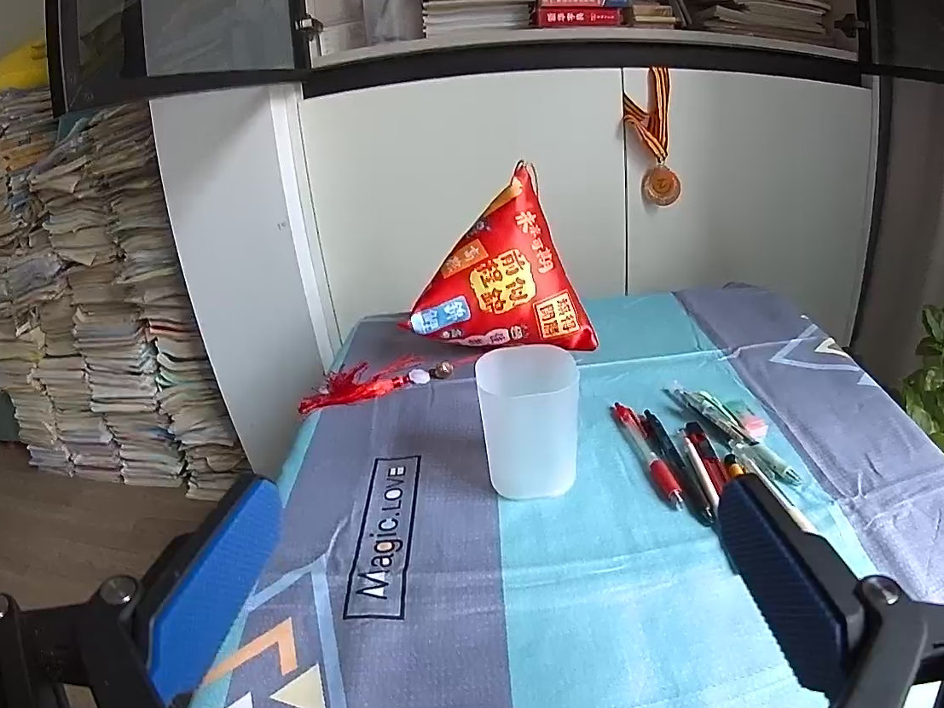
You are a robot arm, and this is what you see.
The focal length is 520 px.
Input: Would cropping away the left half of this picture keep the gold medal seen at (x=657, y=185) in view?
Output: Yes.
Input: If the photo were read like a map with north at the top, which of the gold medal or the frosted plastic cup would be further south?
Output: The frosted plastic cup.
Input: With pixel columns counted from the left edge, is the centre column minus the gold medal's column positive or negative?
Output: Negative.
